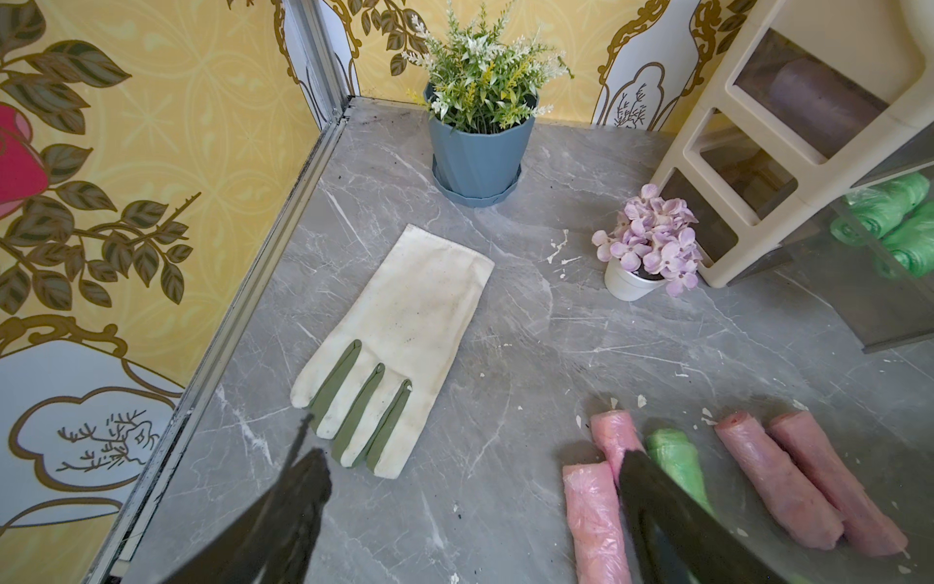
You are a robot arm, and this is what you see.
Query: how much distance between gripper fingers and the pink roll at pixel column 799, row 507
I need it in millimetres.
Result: I estimate 354mm.
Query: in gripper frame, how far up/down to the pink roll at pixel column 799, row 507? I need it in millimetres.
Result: Shift 195mm down.
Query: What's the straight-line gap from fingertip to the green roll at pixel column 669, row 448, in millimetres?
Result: I estimate 281mm.
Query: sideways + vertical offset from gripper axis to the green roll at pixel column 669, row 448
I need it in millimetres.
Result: The gripper should go 179mm right and 169mm down.
